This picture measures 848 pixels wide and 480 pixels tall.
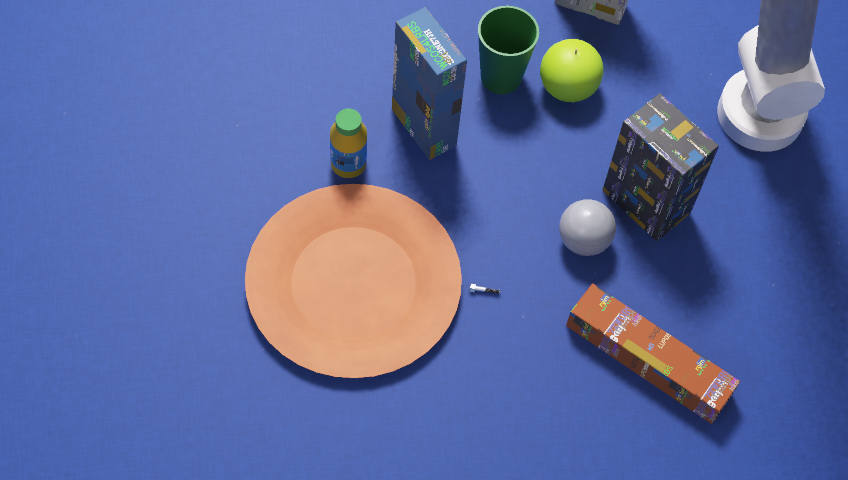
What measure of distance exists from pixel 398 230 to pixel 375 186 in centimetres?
6.3

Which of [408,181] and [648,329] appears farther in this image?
[408,181]

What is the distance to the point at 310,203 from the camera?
1.750 m

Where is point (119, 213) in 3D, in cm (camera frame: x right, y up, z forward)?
(-36.3, 3.2, 174.7)

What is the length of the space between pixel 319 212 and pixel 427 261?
143 millimetres

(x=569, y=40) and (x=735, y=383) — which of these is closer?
(x=735, y=383)

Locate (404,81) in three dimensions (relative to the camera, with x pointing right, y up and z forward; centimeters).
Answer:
(-2.3, 18.8, 174.1)

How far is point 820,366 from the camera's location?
1.694m

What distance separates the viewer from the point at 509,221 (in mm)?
1765

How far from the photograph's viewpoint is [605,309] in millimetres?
1671

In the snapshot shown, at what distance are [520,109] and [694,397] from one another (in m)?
0.437

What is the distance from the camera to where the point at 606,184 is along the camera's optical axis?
1.772 metres

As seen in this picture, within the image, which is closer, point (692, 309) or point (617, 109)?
point (692, 309)

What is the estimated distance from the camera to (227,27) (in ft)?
6.167

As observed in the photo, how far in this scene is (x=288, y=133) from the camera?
1.809m

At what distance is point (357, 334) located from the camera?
168.3 cm

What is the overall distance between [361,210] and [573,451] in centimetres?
38.2
